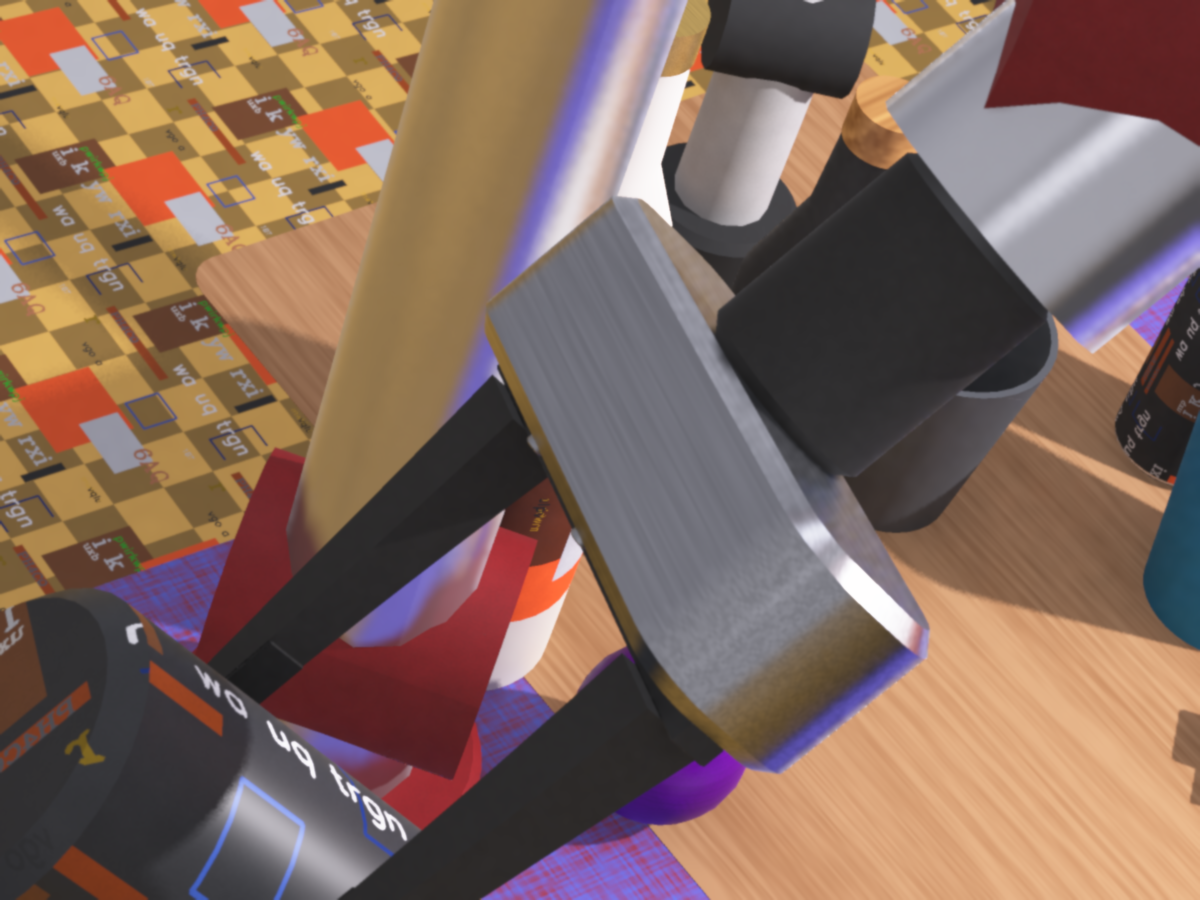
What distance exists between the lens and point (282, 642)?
0.775 m

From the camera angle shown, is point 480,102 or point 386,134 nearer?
point 480,102

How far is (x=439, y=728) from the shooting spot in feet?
3.741

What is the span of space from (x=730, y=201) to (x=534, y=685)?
0.821 ft

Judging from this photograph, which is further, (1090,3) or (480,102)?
(480,102)

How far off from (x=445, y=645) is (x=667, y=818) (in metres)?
0.150

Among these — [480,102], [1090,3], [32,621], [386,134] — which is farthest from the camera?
[386,134]

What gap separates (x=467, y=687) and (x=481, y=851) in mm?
441

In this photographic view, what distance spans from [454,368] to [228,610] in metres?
0.155

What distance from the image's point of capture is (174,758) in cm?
69.9

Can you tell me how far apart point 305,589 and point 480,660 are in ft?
1.180

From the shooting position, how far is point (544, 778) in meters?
0.688

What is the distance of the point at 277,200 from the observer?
2.366 metres

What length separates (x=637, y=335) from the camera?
0.722 metres

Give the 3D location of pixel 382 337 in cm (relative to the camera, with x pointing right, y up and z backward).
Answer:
(-6.4, 3.3, -102.7)

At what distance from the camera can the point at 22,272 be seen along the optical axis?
7.406 ft

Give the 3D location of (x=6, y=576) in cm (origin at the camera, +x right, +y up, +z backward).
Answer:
(-35.3, -7.5, -208.2)

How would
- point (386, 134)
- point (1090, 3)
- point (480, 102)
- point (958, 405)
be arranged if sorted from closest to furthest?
point (1090, 3) < point (480, 102) < point (958, 405) < point (386, 134)

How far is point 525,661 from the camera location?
1295 millimetres

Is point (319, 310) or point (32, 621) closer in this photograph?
point (32, 621)

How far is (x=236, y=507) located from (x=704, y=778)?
3.196 ft

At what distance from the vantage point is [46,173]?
2.326 m

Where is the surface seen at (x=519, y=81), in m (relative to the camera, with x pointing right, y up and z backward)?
(-0.021, 0.098, -0.930)
